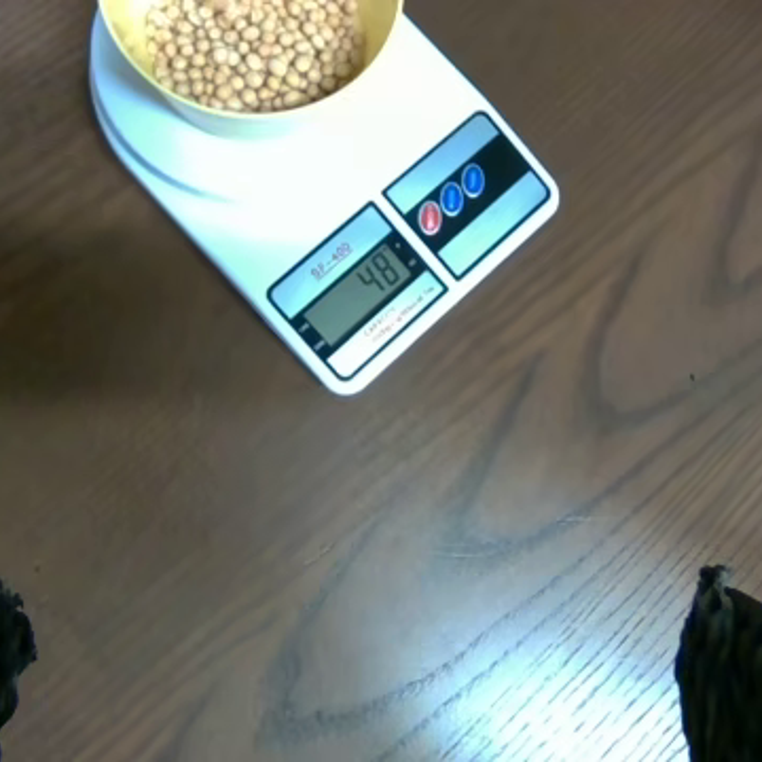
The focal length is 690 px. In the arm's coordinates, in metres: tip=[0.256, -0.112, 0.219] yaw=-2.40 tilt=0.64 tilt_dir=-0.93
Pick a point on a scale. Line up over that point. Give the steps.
Scale: pixel (356, 219)
Where the gripper would land: (315, 542)
Gap right in the image ~ 0.015 m
Gap up in the image ~ 0.149 m
Image right, in the arm's axes = (cos(yaw), sin(yaw)) = (cos(-2.40), sin(-2.40)) = (-0.737, -0.675)
Image up, in the arm's axes = (-sin(yaw), cos(yaw)) = (0.675, -0.737)
Move = gap right * image right + gap up * image up = 0.015 * (-0.737, -0.675) + 0.149 * (0.675, -0.737) = (0.090, -0.120) m
Goal = tip + move = (0.256, -0.112) + (0.090, -0.120) = (0.346, -0.232) m
Length of the move = sqrt(0.090**2 + (-0.120)**2) = 0.150 m
Lined up already (within 0.02 m)? 0.150 >= 0.02, so no
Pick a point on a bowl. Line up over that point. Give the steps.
Bowl: pixel (223, 123)
Where the gripper would land: (315, 542)
Gap right in the image ~ -0.042 m
Gap up in the image ~ 0.163 m
Image right, in the arm's axes = (cos(yaw), sin(yaw)) = (cos(-2.40), sin(-2.40)) = (-0.737, -0.675)
Image up, in the arm's axes = (-sin(yaw), cos(yaw)) = (0.675, -0.737)
Move = gap right * image right + gap up * image up = -0.042 * (-0.737, -0.675) + 0.163 * (0.675, -0.737) = (0.141, -0.092) m
Goal = tip + move = (0.256, -0.112) + (0.141, -0.092) = (0.397, -0.204) m
Length of the move = sqrt(0.141**2 + (-0.092)**2) = 0.168 m
Lined up already (within 0.02 m)? 0.168 >= 0.02, so no
